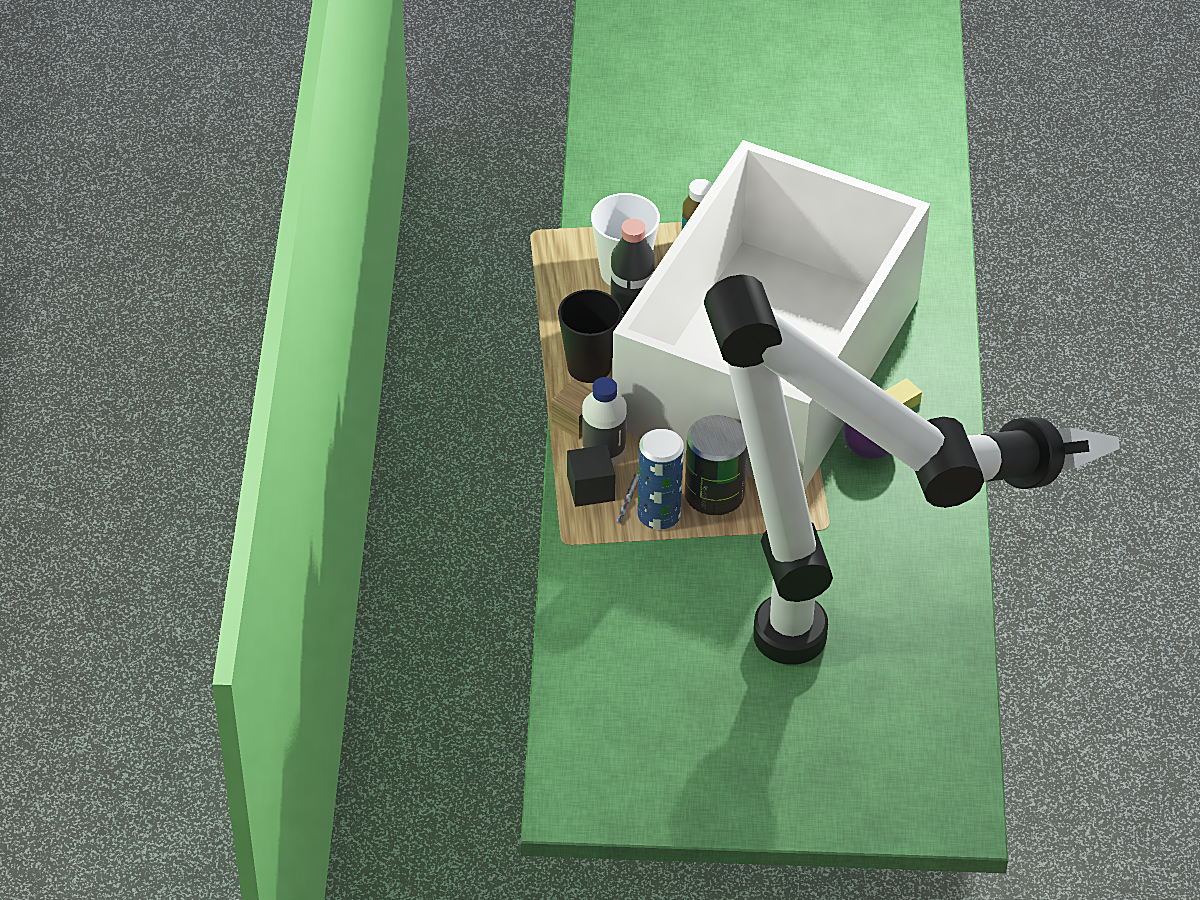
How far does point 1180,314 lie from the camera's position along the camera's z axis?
5.213m

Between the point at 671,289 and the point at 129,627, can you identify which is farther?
the point at 129,627

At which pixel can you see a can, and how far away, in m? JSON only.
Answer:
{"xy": [660, 479], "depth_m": 3.829}

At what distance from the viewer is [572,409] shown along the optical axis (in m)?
3.974

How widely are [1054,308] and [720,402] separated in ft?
4.815

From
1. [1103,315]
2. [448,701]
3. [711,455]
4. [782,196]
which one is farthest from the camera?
[1103,315]

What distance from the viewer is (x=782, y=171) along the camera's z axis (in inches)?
161.51

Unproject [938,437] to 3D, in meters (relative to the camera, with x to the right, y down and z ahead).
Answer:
(0.361, -0.013, 3.410)

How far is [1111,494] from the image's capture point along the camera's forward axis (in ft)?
16.263

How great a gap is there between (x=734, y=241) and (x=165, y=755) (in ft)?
3.784

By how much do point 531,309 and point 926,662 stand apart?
5.213 feet

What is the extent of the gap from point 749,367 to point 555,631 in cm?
55.9

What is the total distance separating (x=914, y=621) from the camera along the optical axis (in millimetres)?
3816

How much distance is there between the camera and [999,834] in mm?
3615

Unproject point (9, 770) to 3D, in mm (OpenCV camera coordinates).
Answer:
(-848, 460, 4595)

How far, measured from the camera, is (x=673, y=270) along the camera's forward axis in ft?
13.076

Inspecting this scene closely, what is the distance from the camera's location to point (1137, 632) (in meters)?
4.779

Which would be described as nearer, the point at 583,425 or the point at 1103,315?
the point at 583,425
